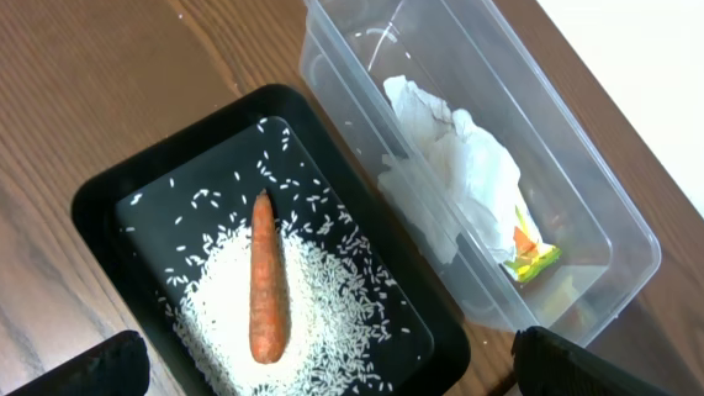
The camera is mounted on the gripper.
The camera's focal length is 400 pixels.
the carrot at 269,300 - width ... 1 inch.
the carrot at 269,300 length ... 5 inches.
